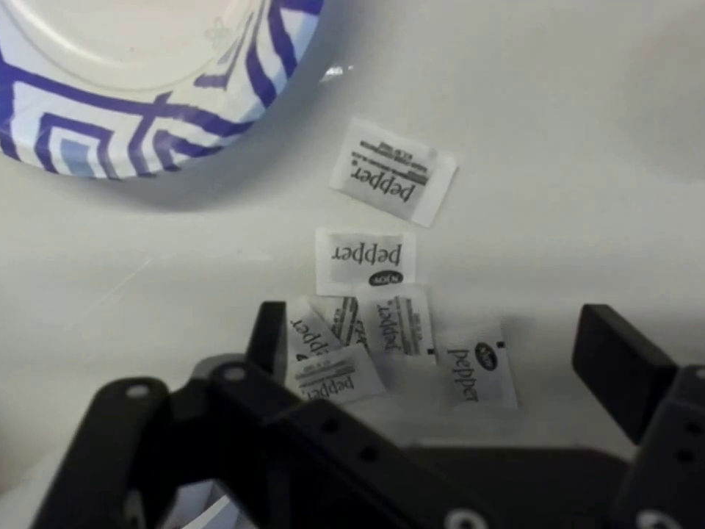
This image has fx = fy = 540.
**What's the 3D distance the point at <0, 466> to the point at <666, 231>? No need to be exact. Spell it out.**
Thirty-four centimetres

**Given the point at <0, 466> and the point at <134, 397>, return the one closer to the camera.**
The point at <134, 397>

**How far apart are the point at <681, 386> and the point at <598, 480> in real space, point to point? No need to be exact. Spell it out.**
Four centimetres

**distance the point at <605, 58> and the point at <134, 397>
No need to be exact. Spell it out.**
Sixteen centimetres

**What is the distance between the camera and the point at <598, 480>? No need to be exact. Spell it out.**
Nine centimetres

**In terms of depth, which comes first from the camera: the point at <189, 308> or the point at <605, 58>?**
The point at <605, 58>

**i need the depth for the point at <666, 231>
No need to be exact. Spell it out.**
Eighteen centimetres

